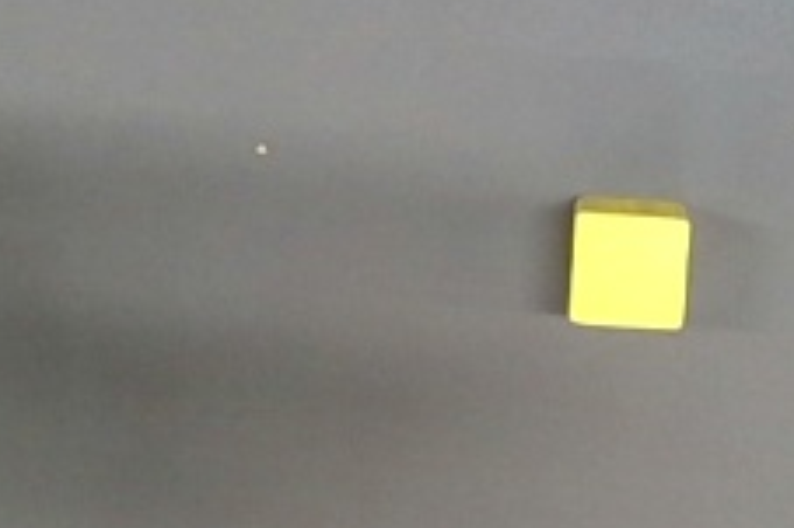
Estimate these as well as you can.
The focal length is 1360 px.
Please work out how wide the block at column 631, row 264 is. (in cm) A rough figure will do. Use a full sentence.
The physical width of the block at column 631, row 264 comes out to 5 cm.
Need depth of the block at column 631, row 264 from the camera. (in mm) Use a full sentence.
The block at column 631, row 264 appears at a camera distance of 576 mm.
